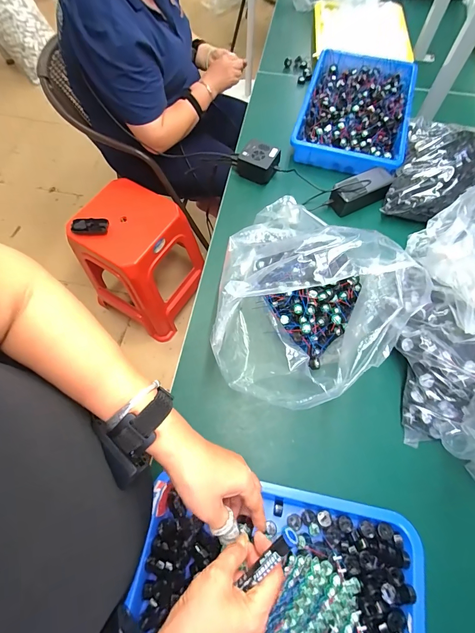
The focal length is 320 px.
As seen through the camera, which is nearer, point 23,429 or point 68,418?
point 23,429

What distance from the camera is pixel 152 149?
37.78 inches

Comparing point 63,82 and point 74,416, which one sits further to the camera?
point 63,82

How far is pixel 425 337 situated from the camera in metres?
0.491

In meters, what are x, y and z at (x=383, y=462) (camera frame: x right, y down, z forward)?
(0.251, 0.251, 0.547)

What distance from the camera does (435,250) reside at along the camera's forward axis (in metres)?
0.431

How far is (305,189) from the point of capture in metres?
0.714

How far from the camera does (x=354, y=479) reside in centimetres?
56.0

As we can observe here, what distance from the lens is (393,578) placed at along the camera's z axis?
1.394 ft

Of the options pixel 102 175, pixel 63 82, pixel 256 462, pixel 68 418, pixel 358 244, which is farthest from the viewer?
pixel 102 175

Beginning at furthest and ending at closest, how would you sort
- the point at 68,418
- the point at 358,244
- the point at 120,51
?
the point at 120,51 > the point at 358,244 > the point at 68,418

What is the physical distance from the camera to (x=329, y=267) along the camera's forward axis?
406 millimetres

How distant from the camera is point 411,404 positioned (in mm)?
510

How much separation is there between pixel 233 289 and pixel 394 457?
1.317ft

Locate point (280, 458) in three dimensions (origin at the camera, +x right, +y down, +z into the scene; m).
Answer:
(0.069, 0.228, 0.513)

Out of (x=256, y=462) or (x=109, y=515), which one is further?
(x=256, y=462)

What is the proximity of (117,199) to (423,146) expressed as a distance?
35.15 inches

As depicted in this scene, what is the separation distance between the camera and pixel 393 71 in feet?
2.667

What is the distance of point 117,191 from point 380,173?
0.842 metres

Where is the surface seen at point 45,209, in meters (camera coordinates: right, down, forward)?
(-1.068, -0.595, 1.772)

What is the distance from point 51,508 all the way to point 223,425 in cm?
32.5

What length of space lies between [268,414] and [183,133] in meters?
0.846

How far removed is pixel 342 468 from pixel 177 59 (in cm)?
110.4
